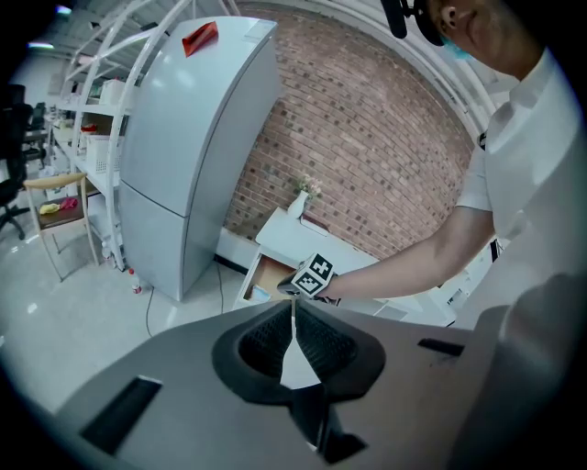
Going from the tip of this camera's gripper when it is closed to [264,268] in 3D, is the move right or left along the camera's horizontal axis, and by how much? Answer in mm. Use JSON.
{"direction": "left", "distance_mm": 186}

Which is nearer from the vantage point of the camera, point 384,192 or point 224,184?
point 224,184

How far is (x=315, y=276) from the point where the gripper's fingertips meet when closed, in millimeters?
212

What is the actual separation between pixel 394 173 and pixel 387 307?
3.860ft

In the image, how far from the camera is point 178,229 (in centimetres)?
56.7

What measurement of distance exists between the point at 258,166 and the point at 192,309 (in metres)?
1.275

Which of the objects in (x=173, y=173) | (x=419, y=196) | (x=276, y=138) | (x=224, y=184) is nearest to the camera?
(x=173, y=173)

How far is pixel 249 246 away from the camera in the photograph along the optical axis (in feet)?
4.409

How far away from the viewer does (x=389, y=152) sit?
1016 mm

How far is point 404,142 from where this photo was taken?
37.92 inches

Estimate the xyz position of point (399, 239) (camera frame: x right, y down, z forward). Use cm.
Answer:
(118.2, 7.8, 134.5)

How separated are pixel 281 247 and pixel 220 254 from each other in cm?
104.5

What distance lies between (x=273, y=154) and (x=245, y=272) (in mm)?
1221

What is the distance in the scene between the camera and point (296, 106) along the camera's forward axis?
901 mm

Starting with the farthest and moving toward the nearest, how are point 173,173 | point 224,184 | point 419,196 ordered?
point 419,196 → point 224,184 → point 173,173

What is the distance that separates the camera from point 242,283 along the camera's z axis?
1.354m

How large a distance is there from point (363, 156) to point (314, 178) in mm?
500

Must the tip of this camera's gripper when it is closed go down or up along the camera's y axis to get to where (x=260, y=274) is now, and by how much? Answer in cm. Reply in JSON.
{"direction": "down", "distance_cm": 19.2}

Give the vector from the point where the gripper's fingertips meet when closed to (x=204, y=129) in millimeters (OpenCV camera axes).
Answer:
(-346, -441, 289)

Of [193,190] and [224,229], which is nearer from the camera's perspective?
[193,190]

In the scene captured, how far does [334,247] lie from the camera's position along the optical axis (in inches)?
40.81

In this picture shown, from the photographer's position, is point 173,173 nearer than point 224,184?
Yes

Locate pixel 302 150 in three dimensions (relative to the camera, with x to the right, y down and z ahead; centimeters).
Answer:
(6.4, -67.7, 104.2)

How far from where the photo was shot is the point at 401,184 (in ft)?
3.679

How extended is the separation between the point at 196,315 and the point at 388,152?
209.9 centimetres

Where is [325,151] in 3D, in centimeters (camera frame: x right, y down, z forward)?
(25.5, -67.6, 104.2)

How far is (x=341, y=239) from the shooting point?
1350 millimetres
